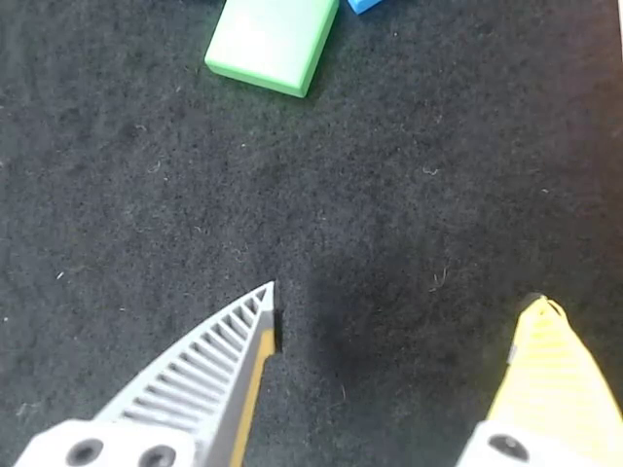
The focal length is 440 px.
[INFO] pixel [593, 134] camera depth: 12.8 centimetres
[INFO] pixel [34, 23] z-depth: 17.3 centimetres
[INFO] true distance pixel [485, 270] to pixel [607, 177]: 4.3 centimetres
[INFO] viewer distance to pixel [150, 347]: 14.7 centimetres
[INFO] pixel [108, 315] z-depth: 15.1 centimetres
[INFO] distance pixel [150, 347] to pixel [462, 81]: 13.1 centimetres
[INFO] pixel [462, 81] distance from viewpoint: 13.7 centimetres
